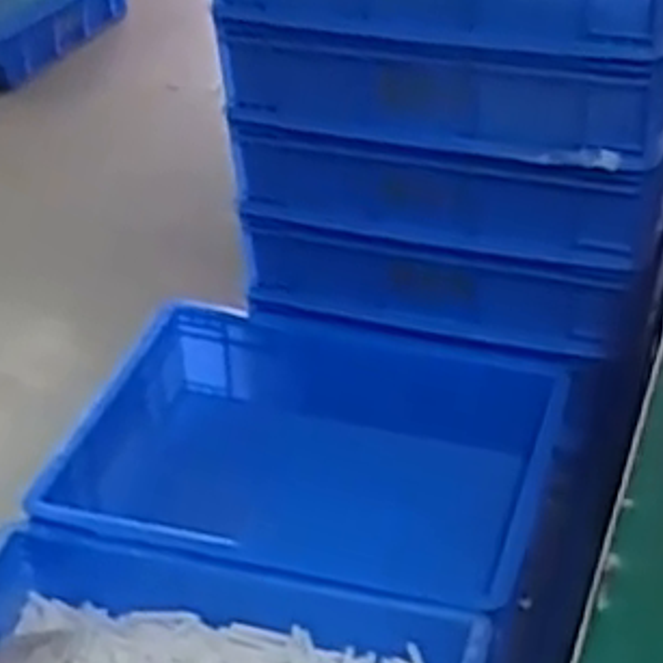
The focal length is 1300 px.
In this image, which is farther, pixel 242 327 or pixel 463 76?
pixel 242 327

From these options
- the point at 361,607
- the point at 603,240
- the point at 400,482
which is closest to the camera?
the point at 361,607

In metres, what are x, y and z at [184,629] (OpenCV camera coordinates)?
(-0.115, 0.234, 1.055)

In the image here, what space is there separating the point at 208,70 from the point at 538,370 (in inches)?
56.03

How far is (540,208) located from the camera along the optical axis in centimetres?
113.4

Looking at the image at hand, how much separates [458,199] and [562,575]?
0.380m

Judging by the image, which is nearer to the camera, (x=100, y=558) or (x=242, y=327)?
(x=100, y=558)

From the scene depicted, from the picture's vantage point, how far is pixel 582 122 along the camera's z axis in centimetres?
106.7

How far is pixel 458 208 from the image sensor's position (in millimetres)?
1164

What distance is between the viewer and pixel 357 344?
1277 mm

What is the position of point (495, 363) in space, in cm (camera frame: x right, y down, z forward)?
(15.6, 3.0, 124.0)

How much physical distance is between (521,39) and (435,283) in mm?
272

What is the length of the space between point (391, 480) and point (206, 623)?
285 millimetres

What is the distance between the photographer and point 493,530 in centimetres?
123.2

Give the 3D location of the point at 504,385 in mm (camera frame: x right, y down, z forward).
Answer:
(165, 51, 1243)

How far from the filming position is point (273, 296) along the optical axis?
4.221 feet

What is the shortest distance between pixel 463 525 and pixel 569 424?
138mm

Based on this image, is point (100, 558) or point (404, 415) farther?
point (404, 415)

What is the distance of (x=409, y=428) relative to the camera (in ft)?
4.187

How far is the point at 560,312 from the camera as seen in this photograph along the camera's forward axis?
1.192 metres

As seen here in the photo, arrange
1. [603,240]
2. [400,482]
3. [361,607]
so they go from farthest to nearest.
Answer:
[400,482], [603,240], [361,607]

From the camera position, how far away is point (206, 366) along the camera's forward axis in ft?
4.284

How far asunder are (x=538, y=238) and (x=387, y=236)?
145 millimetres
